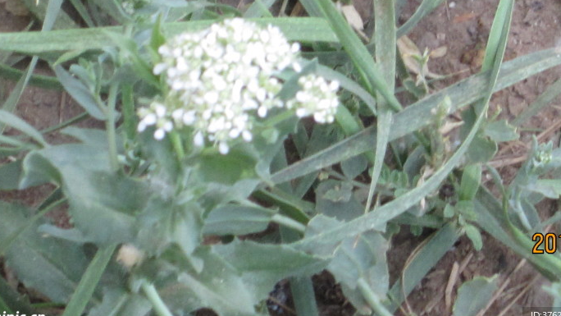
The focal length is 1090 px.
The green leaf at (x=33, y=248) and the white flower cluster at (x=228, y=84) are 11 cm apart.
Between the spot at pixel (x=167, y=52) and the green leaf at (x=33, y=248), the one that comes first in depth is the spot at pixel (x=167, y=52).
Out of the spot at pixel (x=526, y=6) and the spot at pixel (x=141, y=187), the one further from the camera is the spot at pixel (x=526, y=6).
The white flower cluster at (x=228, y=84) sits 27 cm from the camera.
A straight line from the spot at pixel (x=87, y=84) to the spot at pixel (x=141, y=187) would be 4 cm long.
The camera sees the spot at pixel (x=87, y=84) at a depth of 32 cm.
